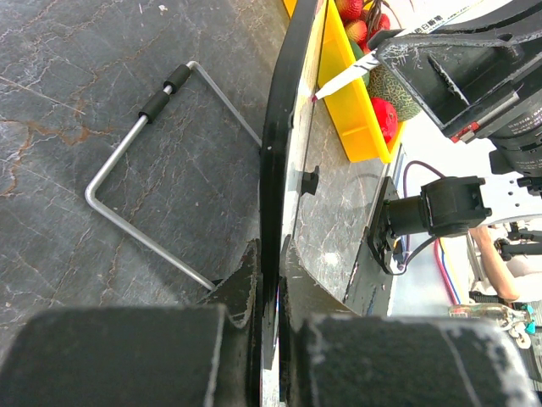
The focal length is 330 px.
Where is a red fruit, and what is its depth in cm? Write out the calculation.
Location: (384, 110)
Endpoints: (380, 98), (393, 136)
Apparent span = √((393 - 380)² + (136 - 98)²) = 40 px
Real span ≈ 5.8 cm
Distance = focal length · real span / apparent span = 330 · 5.8 / 40 = 47.9 cm
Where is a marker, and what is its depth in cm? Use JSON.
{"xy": [366, 64], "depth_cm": 22.6}
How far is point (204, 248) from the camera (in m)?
0.244
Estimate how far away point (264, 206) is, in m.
0.109
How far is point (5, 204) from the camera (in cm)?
15.2
